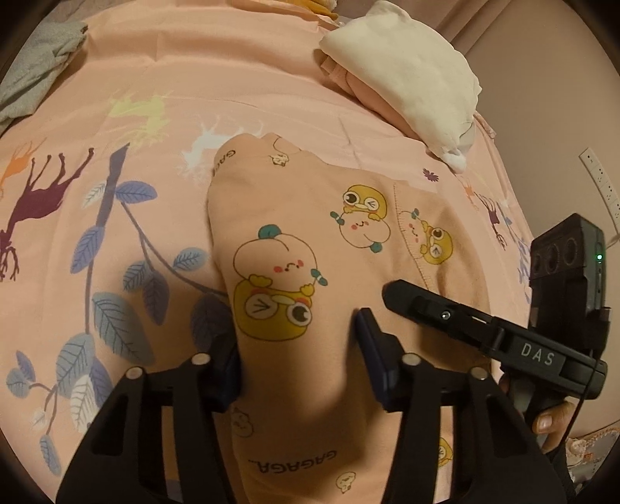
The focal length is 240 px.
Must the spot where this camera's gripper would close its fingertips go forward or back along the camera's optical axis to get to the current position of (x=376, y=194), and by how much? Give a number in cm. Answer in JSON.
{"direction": "forward", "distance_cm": 2.9}

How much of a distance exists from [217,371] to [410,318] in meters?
0.105

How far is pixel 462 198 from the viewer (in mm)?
292

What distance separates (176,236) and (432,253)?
0.166 metres

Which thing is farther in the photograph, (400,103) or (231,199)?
(400,103)

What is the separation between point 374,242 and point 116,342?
15.5 cm

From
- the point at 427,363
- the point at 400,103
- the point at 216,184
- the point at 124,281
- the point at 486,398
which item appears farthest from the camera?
the point at 400,103

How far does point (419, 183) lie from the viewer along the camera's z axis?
0.815 feet

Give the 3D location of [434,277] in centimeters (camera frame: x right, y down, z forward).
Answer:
(8.6, 1.6, 14.9)

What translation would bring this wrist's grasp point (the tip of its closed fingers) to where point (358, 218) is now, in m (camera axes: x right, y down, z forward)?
(0.030, -0.056, 0.014)

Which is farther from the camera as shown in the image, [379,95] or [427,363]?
[379,95]

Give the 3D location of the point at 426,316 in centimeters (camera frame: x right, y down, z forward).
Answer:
(6.3, 3.4, 11.5)

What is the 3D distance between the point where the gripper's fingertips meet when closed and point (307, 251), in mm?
41

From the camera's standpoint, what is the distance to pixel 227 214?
0.365ft

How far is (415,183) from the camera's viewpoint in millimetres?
244

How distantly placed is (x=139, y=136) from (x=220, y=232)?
0.403 ft

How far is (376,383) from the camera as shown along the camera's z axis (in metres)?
0.076

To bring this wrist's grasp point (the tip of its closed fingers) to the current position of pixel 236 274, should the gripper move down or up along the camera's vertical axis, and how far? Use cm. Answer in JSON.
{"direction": "up", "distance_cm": 2.6}

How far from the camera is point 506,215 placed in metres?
0.383

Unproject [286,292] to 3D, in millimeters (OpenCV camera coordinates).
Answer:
(-10, 16, 98)

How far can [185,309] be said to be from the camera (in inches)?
4.06

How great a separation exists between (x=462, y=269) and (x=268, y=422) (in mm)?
155

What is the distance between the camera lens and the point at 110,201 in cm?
10.6

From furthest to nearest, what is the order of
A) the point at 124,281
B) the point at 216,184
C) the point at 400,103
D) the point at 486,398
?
1. the point at 400,103
2. the point at 216,184
3. the point at 124,281
4. the point at 486,398

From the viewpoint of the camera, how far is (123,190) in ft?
0.368

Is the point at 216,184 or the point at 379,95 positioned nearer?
the point at 216,184

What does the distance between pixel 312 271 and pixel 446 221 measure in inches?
4.94
